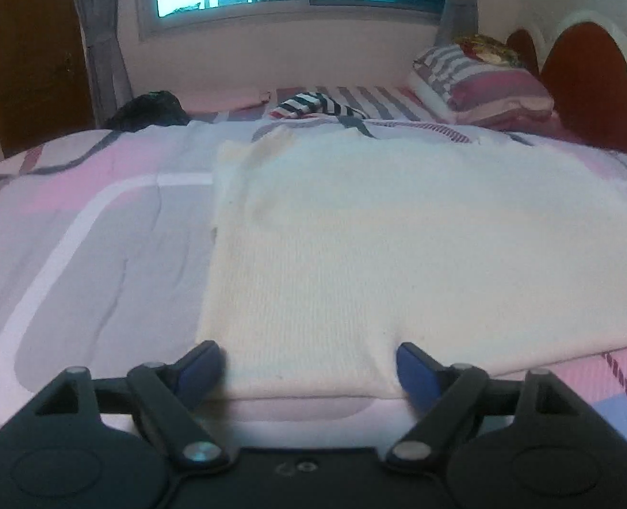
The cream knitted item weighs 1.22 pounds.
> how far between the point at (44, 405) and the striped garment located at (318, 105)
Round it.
87 cm
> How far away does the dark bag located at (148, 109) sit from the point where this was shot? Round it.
71 cm
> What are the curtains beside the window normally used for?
They are used to block light and give privacy.
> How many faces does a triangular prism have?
Five faces
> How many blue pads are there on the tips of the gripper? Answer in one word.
Two
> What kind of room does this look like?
A bedroom
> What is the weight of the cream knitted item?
1.22 pounds
